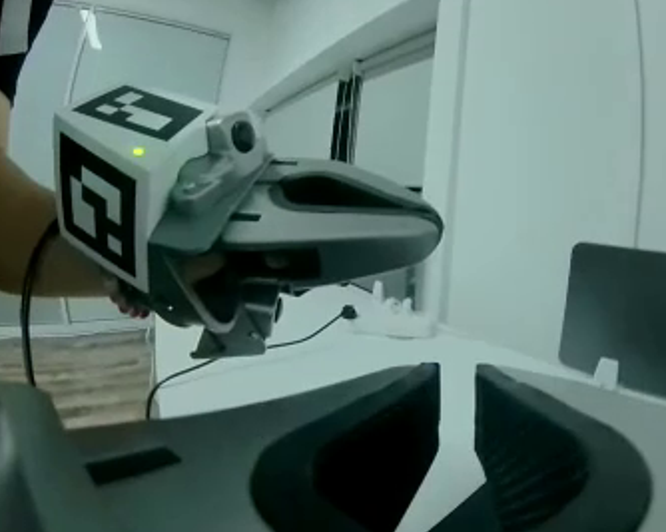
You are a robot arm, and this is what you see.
distance camera to the surface at 425,287 ... 839 millimetres.
estimated depth of the surface at 391,158 ... 1207 millimetres.
viewer distance to the surface at 589,194 ... 426 millimetres.
farther of the surface at 557,150 and the surface at 509,325 ... The surface at 509,325.
the surface at 224,92 depth ... 2416 millimetres.
camera depth of the surface at 365,297 ... 938 millimetres.
the surface at 365,297–the surface at 509,325 distance ... 437 millimetres.
